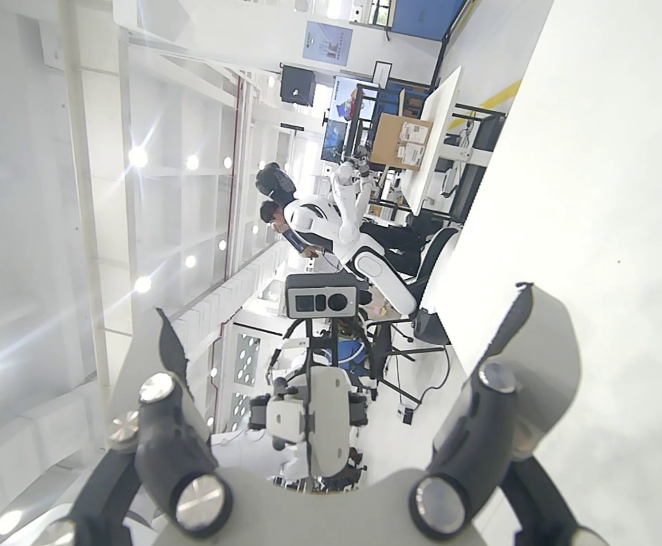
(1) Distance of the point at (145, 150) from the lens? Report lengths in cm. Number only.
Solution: 395
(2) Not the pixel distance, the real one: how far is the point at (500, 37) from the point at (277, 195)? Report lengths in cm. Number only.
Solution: 233
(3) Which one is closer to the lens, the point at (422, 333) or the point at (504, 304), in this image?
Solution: point at (504, 304)
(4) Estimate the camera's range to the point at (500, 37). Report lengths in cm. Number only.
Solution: 267
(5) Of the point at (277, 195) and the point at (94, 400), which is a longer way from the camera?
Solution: point at (94, 400)
